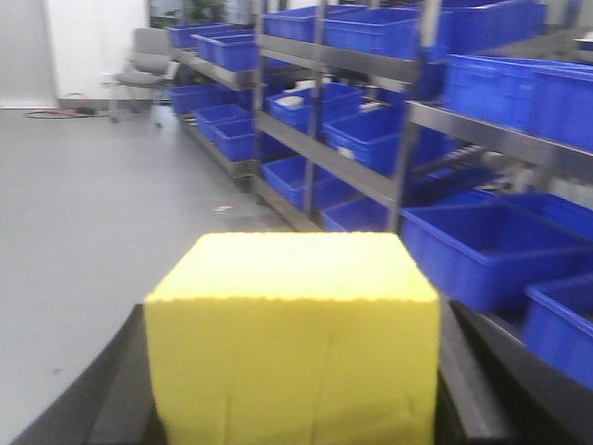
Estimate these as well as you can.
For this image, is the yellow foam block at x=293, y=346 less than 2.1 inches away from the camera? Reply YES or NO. NO
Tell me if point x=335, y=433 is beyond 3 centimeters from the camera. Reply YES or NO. YES
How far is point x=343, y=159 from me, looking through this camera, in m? Maybe 1.849 meters.
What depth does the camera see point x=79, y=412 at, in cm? Approximately 7.7 centimeters.
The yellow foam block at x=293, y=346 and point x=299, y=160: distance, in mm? Best guess: 2601 millimeters.
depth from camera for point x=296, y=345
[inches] Estimated at 3.1 inches.
